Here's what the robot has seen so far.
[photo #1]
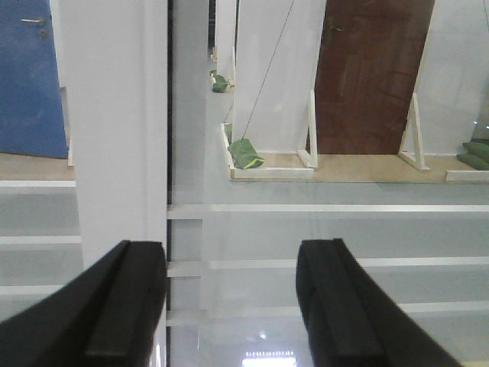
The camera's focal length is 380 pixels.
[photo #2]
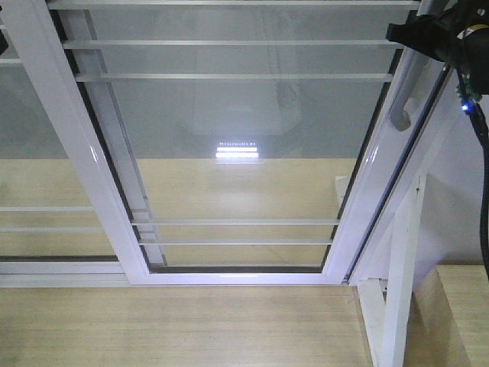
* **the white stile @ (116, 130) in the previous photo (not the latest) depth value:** 12.9 inches
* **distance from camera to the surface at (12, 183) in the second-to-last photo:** 13.9 inches
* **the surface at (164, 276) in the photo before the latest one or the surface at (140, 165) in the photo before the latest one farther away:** the surface at (140, 165) in the photo before the latest one
